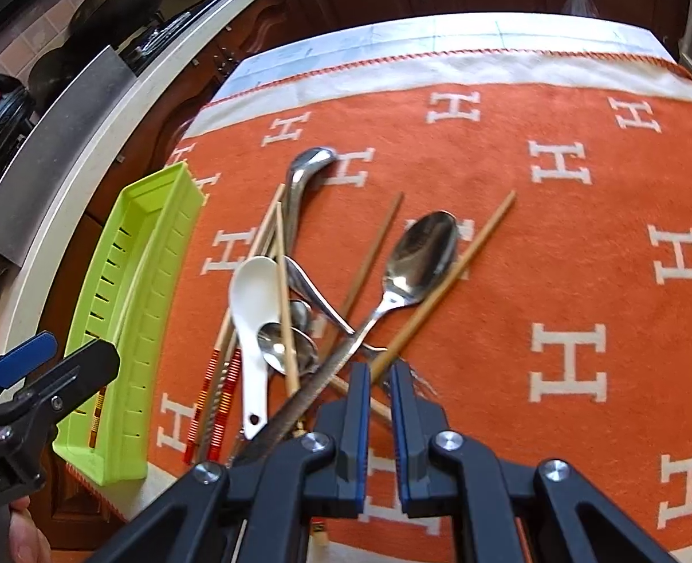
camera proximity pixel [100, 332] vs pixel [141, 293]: Pixel [141, 293].
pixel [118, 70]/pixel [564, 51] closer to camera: Pixel [564, 51].
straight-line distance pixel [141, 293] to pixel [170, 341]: 49mm.
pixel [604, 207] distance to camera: 188mm.
